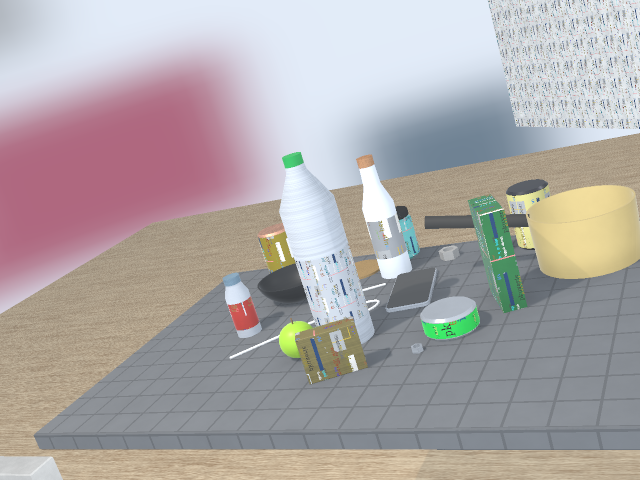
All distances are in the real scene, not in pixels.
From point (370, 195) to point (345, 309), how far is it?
0.29 m

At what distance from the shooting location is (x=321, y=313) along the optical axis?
1.20 meters

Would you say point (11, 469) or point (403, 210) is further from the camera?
point (11, 469)

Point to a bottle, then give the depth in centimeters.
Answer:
(321,249), 116.2 centimeters

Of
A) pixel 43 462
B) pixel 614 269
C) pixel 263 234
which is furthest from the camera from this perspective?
pixel 43 462

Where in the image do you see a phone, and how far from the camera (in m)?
(412,290), 1.338 m

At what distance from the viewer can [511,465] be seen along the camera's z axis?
7.625ft

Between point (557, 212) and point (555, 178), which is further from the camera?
point (555, 178)

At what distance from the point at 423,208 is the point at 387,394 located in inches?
168.15

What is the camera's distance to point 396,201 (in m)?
5.62

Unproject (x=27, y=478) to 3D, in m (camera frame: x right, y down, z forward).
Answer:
(-0.900, 0.734, 2.378)

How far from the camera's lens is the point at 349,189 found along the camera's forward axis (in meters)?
6.43

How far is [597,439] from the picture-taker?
0.84 metres

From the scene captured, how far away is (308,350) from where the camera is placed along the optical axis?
3.658 feet

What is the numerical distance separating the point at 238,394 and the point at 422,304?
33.6 centimetres

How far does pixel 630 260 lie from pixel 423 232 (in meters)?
3.55

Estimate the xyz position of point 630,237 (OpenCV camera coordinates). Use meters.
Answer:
(0.476, -0.004, 1.185)

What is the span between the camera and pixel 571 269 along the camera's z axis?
120.3 cm

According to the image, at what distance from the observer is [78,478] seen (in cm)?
305.2
